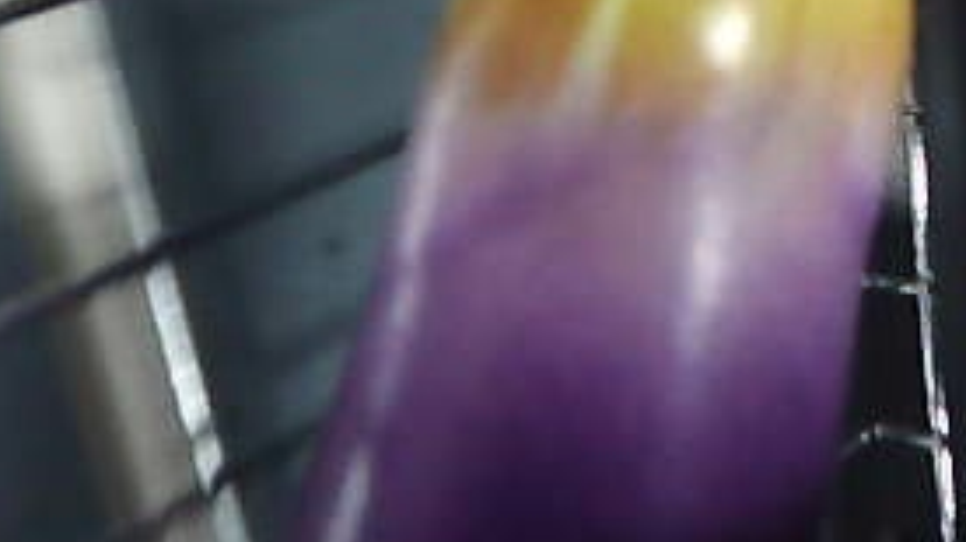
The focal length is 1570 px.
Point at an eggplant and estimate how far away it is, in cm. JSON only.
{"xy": [610, 473], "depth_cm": 10.0}
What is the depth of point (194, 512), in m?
0.225
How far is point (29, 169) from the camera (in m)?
0.197
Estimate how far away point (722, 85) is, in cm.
10.1
